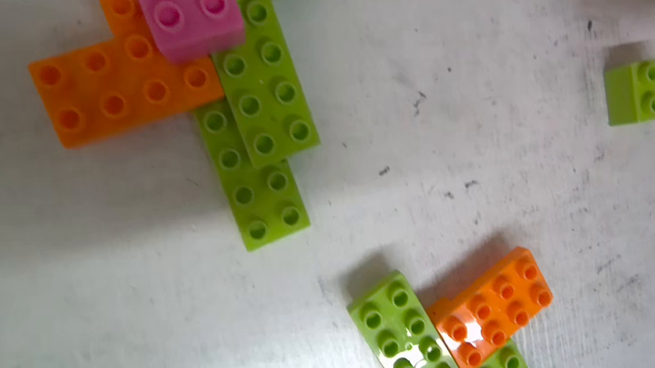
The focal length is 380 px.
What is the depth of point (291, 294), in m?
0.19
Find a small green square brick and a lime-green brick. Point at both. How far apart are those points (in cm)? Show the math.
Small green square brick: at (393, 323), depth ≈ 18.6 cm
Lime-green brick: at (263, 194), depth ≈ 17.3 cm
Difference across the image ≈ 8.3 cm
Depth difference = 18.6 − 17.3 = 1.3 cm
Straight-line distance = √(difference across the image² + depth difference²) = √(8.3² + 1.3²) = 8.4 cm
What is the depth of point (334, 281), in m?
0.20
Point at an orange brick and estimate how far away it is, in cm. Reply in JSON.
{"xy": [110, 87], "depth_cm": 14.9}
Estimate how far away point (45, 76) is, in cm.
14.3
